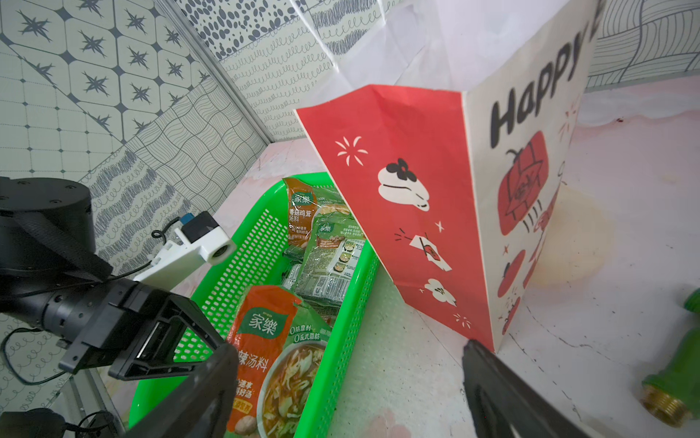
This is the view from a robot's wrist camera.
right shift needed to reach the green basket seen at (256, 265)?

no

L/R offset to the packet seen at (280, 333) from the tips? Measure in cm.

left by 6.5 cm

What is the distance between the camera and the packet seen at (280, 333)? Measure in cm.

about 23.8 cm

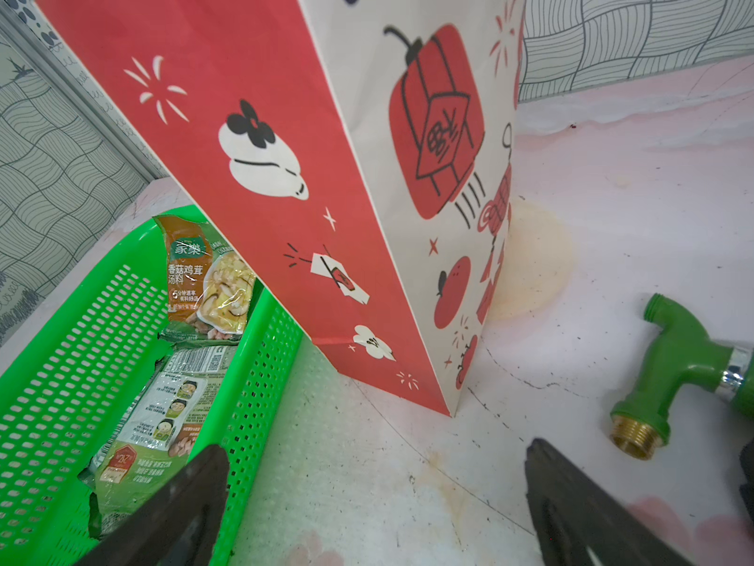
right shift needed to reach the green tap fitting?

yes

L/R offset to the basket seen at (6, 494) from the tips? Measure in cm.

left by 30.8 cm

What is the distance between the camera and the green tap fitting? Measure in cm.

about 17.7 cm

